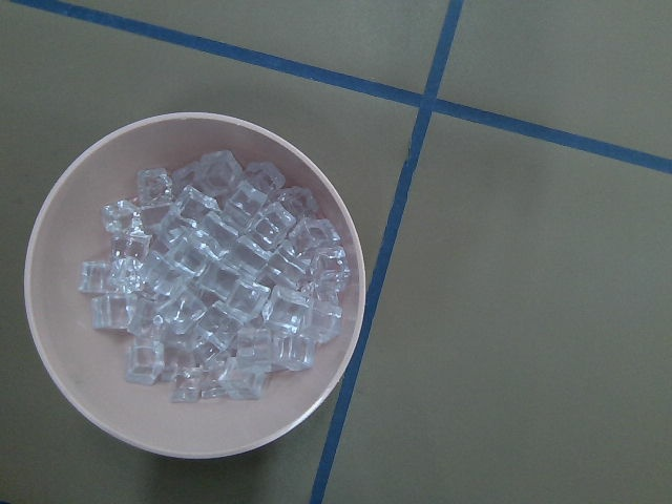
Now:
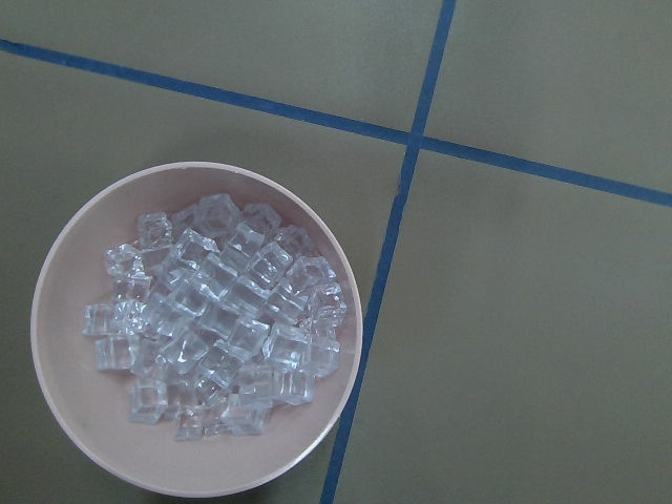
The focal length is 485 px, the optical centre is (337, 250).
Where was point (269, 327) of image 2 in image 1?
[269, 289]
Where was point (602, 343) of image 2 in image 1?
[614, 320]
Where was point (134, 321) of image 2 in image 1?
[132, 279]
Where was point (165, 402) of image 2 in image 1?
[162, 363]
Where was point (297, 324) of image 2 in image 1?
[299, 289]
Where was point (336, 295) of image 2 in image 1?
[340, 259]
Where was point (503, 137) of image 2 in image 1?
[521, 101]
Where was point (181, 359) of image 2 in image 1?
[178, 319]
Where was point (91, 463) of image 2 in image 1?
[88, 423]
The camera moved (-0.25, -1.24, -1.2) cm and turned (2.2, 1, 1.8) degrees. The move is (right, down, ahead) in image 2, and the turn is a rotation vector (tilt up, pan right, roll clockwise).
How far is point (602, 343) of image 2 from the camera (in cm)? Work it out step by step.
In image 1: (614, 320)
Lens distortion: small
Without the rotation = (614, 320) rotated by (-2.2, -1, -1.8) degrees = (607, 330)
Disparity in y = 330 - 343 = -13 px
Pixels from centre = 330 - 250 = 80 px
Depth = (focal length · move down - pixels from centre · move ahead) / disparity = (485 · (-1.24) - 80 · (-1.2)) / (-13) = (-601.4 - (-96)) / (-13) = -505.4 / (-13) = 38.9 cm
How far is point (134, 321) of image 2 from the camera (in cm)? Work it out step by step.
In image 1: (132, 279)
Lens distortion: small
Without the rotation = (132, 279) rotated by (-2.2, -1, -1.8) degrees = (123, 305)
Disparity in y = 305 - 321 = -16 px
Pixels from centre = 305 - 250 = 55 px
Depth = (focal length · move down - pixels from centre · move ahead) / disparity = (485 · (-1.24) - 55 · (-1.2)) / (-16) = (-601.4 - (-66)) / (-16) = -535.4 / (-16) = 33.5 cm
